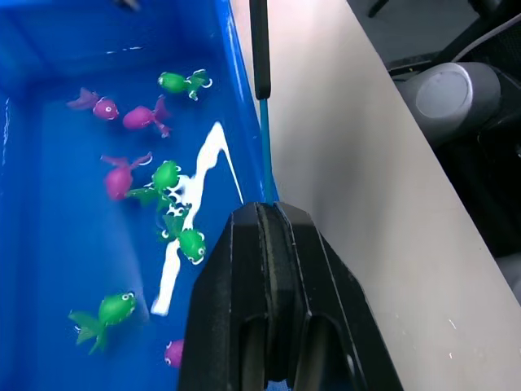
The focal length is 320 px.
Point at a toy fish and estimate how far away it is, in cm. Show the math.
Position in the image: (116, 307)
Opposite edges: (79, 335), (134, 310)
Span in the image = sqrt((134 - 79)**2 + (335 - 310)**2) = 60 px
True span ~ 3.5 cm
Distance = focal length * true span / span in the image = 320 * 3.5 / 60 = 18.7 cm
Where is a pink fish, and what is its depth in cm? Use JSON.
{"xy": [103, 107], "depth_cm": 23.9}
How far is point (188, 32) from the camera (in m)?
0.242
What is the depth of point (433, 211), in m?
0.249
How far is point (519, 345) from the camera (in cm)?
21.0
